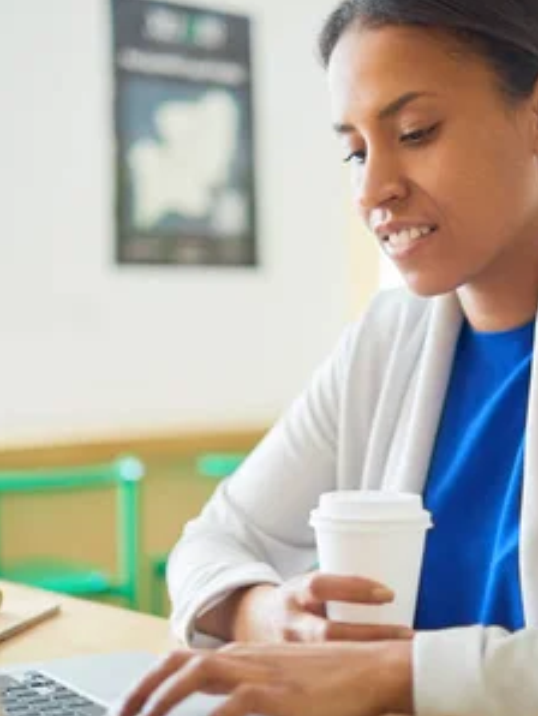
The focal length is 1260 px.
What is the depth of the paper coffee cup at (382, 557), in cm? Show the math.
Endpoints: (373, 490), (373, 625)
Actual span ~ 10.7 cm
Span in pixels = 625 - 490 = 135 px
Depth = focal length * actual span / span in pixels = 1260 * 10.7 / 135 = 99.9 cm
